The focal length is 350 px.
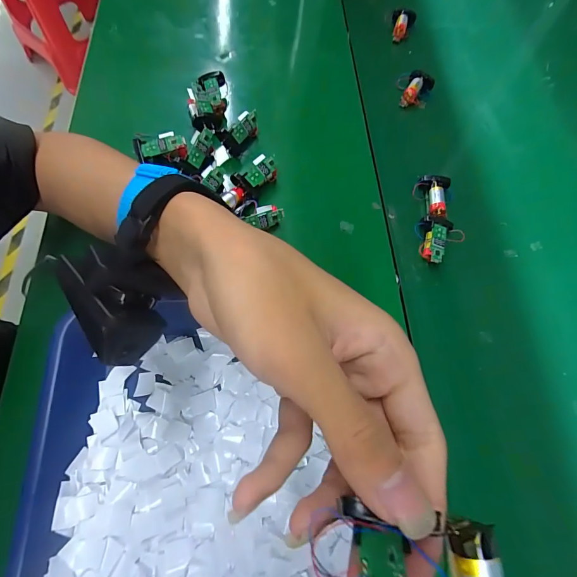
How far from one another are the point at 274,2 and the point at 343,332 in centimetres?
57.8

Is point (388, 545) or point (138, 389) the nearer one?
point (388, 545)

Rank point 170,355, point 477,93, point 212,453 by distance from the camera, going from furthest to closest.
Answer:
point 477,93 → point 170,355 → point 212,453

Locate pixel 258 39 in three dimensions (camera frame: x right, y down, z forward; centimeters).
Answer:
(-4.1, -34.1, 48.4)

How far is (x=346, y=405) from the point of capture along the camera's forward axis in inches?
4.28

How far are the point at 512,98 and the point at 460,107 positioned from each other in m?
0.07

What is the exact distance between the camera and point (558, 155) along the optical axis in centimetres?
43.1

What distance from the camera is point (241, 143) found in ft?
1.29

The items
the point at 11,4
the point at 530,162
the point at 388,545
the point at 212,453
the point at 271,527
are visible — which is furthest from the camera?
the point at 11,4

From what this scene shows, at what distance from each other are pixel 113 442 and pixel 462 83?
1.897 feet

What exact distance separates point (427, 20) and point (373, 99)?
0.19 metres

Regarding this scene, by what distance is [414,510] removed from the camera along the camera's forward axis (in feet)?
0.34

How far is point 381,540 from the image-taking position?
0.386 feet

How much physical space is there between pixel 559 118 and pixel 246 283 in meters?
0.54

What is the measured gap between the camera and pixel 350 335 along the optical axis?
0.13 m

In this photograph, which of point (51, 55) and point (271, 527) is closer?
point (271, 527)

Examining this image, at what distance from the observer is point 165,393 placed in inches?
11.16

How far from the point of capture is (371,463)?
0.11 m

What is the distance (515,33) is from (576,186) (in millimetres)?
296

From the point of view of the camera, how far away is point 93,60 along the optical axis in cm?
51.6

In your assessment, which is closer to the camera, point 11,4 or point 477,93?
point 477,93

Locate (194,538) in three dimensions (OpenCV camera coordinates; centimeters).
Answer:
(-6.2, 16.4, 23.2)

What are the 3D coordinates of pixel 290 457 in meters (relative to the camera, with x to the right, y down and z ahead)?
(0.001, 0.070, 0.147)
